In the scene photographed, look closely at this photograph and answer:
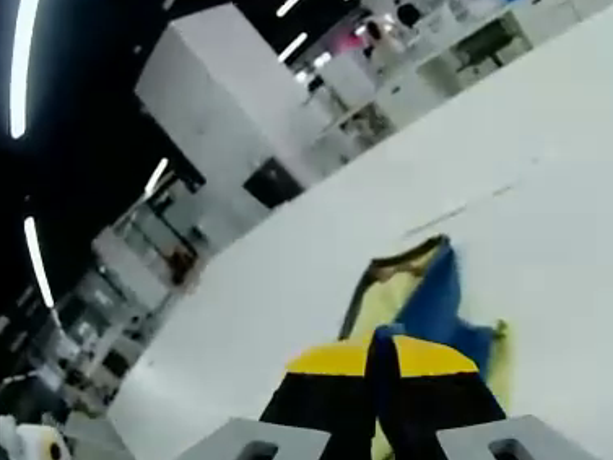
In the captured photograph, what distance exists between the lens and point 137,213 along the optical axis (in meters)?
7.251

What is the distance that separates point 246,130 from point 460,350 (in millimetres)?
3001

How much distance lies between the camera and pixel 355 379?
8.4 centimetres

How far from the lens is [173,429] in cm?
70.6

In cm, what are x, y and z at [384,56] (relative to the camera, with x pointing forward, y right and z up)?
(426.8, 101.3, 241.6)

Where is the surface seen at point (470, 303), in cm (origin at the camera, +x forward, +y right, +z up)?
(35.6, 18.2, -8.8)

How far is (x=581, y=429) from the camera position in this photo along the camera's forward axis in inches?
6.33

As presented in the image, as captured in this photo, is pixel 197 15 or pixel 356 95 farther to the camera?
pixel 197 15

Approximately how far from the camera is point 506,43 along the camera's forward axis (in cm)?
238.7

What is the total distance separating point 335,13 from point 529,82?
6971 millimetres

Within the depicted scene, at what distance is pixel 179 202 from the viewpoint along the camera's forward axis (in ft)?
24.011

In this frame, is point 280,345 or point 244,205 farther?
point 244,205

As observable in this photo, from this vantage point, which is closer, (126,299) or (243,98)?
(243,98)

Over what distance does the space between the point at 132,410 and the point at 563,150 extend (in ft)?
4.938

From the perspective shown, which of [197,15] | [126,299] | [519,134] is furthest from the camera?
[126,299]

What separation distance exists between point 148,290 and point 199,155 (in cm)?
463.9

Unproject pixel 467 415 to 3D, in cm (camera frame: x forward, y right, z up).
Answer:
(6.4, 3.3, -4.3)

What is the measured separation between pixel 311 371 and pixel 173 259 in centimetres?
798.6

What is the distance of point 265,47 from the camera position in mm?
3359

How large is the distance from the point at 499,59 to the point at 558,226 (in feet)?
9.871

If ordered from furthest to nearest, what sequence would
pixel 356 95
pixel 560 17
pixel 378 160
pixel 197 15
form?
pixel 197 15
pixel 356 95
pixel 560 17
pixel 378 160

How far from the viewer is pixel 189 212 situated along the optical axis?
288.69 inches

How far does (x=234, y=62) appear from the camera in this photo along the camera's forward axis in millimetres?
3025
